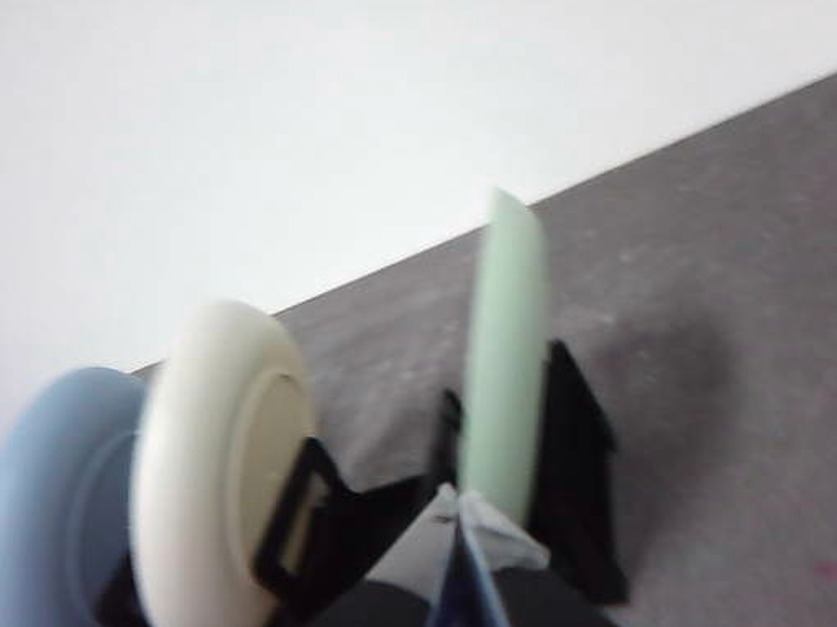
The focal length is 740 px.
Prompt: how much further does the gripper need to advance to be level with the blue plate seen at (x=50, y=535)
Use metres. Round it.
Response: Estimated 0.22 m.

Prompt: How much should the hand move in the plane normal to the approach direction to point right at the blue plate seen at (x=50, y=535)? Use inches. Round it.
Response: It's 9 in to the left and 6 in down.

